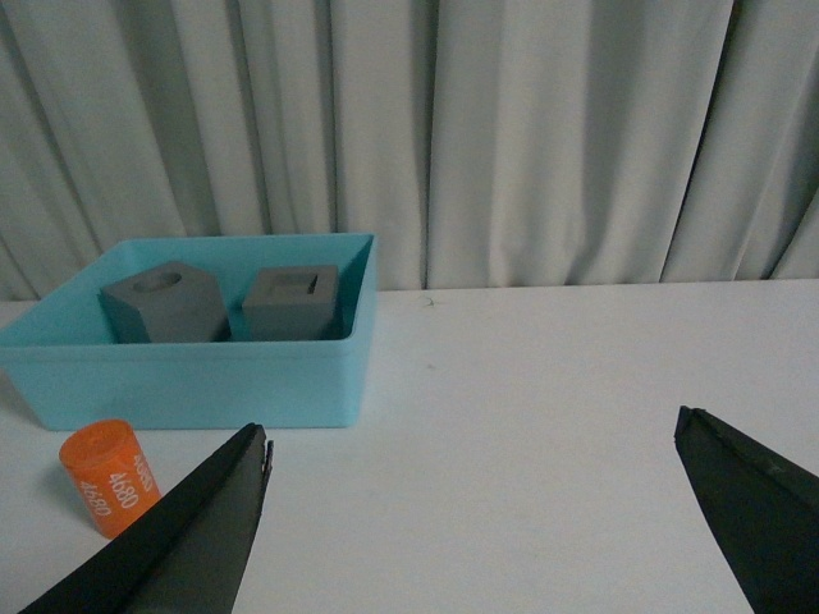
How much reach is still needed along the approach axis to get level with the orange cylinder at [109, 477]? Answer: 0.17 m
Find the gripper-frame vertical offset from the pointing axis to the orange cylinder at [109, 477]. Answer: down 0.20 m
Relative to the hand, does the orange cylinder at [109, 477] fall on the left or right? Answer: left
